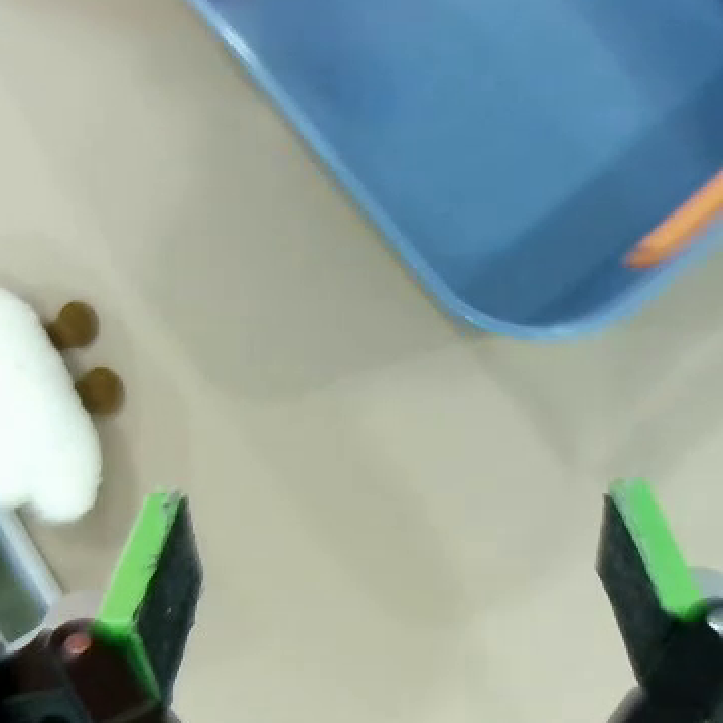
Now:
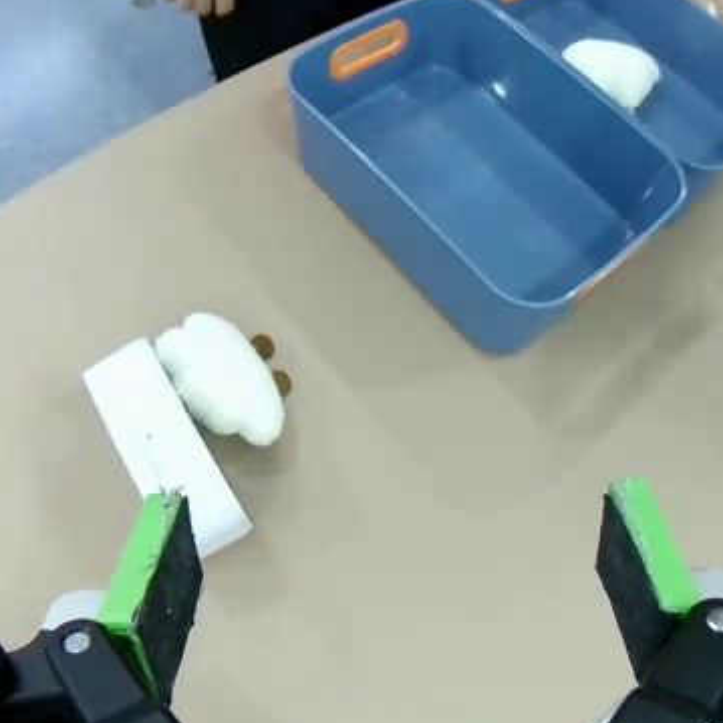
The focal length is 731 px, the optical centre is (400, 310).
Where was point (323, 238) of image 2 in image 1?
[184, 102]
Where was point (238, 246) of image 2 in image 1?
[47, 133]
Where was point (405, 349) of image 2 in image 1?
[324, 319]
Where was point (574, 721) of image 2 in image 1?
out of view
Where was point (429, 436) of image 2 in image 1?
[363, 486]
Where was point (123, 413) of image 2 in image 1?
out of view
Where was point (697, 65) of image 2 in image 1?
out of view
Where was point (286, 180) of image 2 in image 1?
out of view
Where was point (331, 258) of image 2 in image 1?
[196, 141]
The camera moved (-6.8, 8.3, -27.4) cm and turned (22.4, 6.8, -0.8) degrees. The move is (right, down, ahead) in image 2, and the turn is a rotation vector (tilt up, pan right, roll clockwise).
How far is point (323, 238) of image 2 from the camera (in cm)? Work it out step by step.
Same point in image 1: (184, 102)
Lens distortion: too large to triangulate
Estimated depth ~ 57.0 cm
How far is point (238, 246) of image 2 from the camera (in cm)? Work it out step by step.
Same point in image 1: (47, 133)
Lens distortion: too large to triangulate
Estimated depth ~ 55.9 cm
